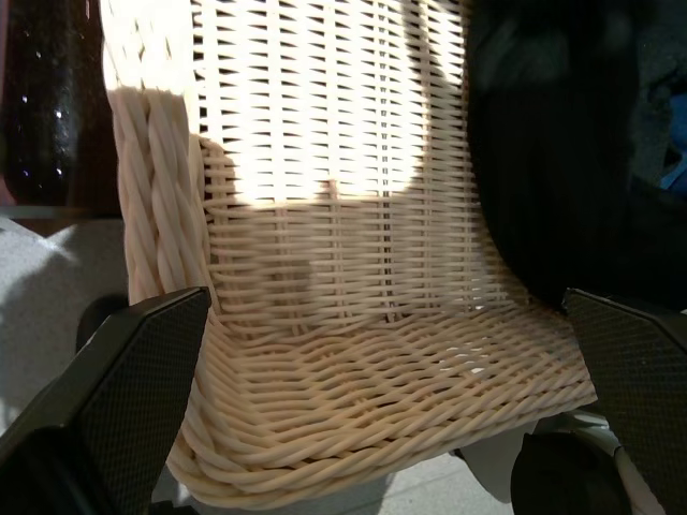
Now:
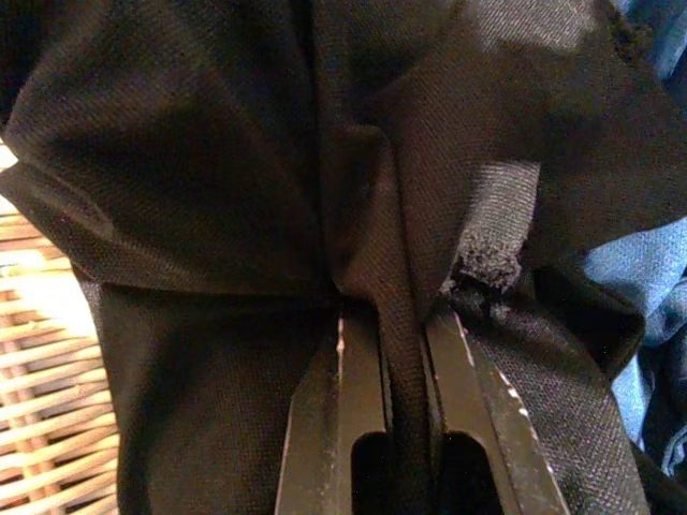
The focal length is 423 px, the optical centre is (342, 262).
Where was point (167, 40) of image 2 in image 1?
out of view
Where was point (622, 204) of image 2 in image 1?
out of view
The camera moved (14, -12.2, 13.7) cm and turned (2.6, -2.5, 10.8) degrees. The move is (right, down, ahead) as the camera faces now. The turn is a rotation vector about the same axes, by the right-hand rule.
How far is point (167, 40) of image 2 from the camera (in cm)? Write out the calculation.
In image 1: out of view, so can't triangulate
Depth ≈ 7.6 cm
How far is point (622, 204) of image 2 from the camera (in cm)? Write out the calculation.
In image 1: out of view, so can't triangulate
Depth ≈ 10.5 cm
